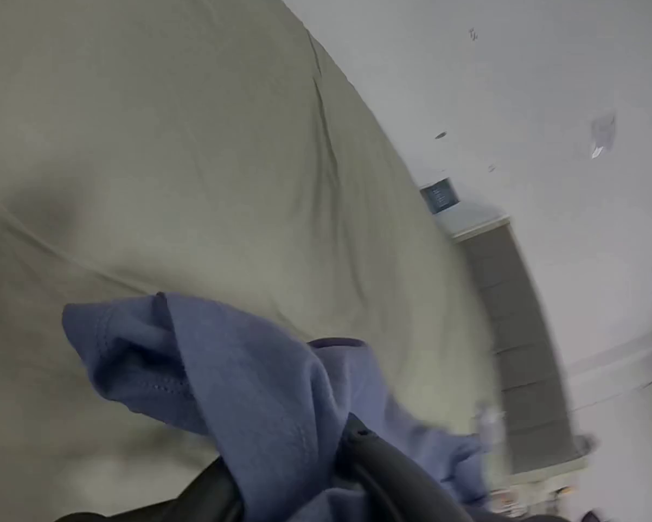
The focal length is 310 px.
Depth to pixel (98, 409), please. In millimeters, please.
about 113 millimeters

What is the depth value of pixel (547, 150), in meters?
about 1.155 meters

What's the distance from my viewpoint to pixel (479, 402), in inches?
about 24.5 inches

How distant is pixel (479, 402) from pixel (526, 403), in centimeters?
about 50.0 centimeters

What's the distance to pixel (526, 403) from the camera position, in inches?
about 35.4 inches

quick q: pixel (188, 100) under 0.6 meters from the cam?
yes

